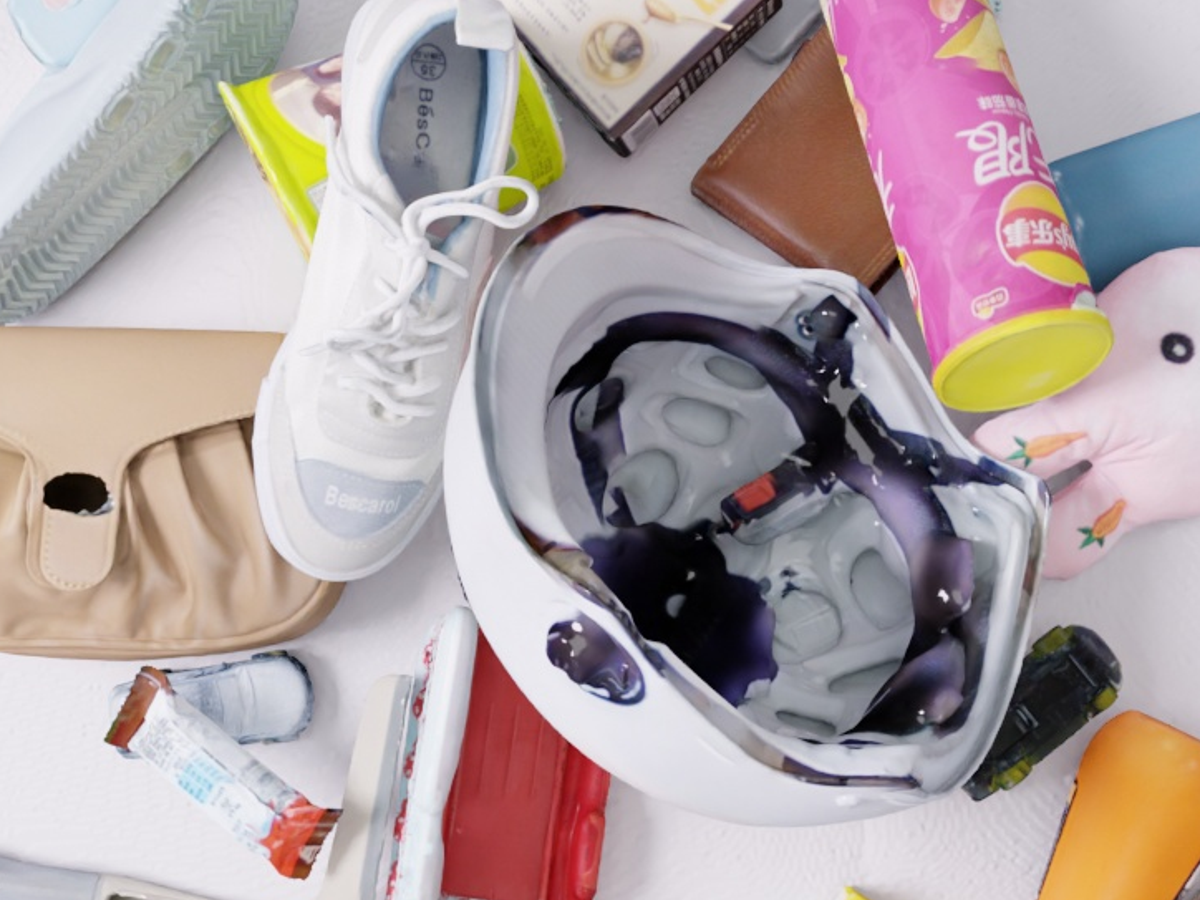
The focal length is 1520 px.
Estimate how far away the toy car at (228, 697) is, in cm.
68.1
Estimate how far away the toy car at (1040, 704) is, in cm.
67.3
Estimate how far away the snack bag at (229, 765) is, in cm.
63.3
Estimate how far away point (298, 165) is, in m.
0.615
